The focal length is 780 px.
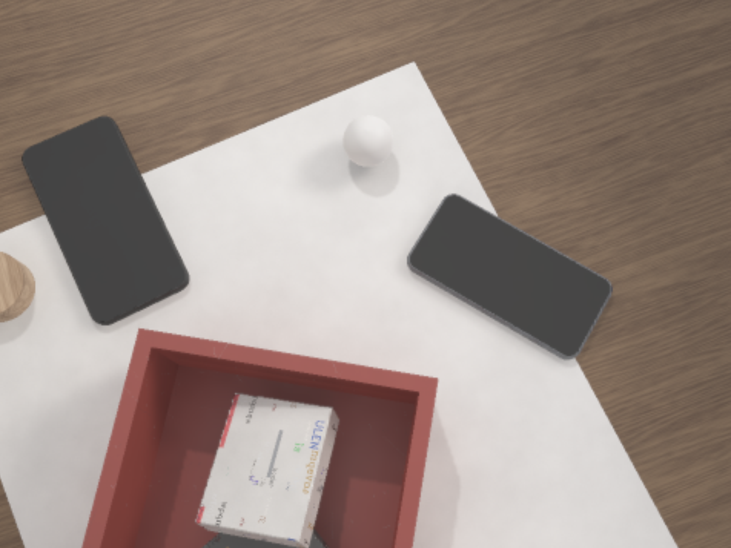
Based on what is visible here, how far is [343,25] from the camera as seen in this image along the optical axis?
66.7 centimetres

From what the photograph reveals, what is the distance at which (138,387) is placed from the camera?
0.509 meters

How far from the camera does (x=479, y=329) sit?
0.591 m

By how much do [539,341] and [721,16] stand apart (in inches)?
13.39

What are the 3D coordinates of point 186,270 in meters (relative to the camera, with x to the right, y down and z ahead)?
(-0.136, -0.002, 0.601)

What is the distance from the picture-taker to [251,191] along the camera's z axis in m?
0.626

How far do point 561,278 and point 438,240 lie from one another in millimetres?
100

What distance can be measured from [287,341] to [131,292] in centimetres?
12.3

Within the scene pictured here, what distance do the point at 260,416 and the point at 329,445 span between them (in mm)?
51

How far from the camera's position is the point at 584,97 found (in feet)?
2.115

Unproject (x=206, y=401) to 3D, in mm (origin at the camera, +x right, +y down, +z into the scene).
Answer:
(-117, 94, 577)

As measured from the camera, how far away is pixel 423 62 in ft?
2.152

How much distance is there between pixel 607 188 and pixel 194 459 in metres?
0.384

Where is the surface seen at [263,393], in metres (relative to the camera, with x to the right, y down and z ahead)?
(-0.075, 0.089, 0.578)

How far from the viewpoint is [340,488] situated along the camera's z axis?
558 mm

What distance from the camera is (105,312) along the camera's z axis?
59.2cm

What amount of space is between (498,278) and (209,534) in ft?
0.925

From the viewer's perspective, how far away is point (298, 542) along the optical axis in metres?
0.488
